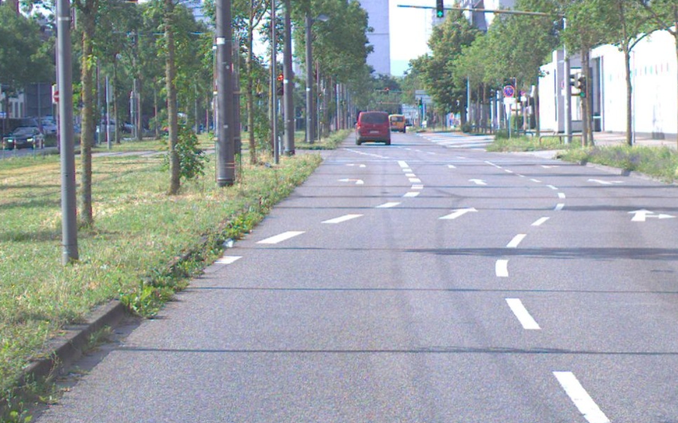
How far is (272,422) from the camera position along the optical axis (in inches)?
491

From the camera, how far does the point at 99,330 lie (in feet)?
52.2

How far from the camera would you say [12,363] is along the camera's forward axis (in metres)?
13.3

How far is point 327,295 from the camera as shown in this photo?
825 inches

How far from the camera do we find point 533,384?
1403cm

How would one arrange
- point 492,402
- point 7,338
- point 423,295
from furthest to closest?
1. point 423,295
2. point 7,338
3. point 492,402

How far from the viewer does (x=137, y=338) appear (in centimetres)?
1678

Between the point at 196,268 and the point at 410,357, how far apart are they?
24.8ft

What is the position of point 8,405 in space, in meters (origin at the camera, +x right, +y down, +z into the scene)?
(-1.60, 0.94, 11.79)

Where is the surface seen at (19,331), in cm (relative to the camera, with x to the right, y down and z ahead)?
(-202, 76, 1538)

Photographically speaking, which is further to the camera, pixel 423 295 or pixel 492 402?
pixel 423 295

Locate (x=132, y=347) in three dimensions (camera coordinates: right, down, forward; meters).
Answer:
(-1.38, 0.90, 16.22)

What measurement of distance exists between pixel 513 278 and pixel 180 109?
19.2 metres

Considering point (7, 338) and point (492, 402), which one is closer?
point (492, 402)

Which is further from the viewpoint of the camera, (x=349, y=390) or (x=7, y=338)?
(x=7, y=338)

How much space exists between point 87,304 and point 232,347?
1570 millimetres

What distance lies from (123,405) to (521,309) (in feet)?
23.7

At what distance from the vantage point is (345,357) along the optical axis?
15803 mm

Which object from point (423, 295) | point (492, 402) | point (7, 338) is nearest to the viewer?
point (492, 402)

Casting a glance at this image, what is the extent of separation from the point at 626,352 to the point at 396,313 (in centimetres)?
334

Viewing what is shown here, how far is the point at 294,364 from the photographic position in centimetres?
1524

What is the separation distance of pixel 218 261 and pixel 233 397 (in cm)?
1180

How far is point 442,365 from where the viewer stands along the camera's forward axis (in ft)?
49.8
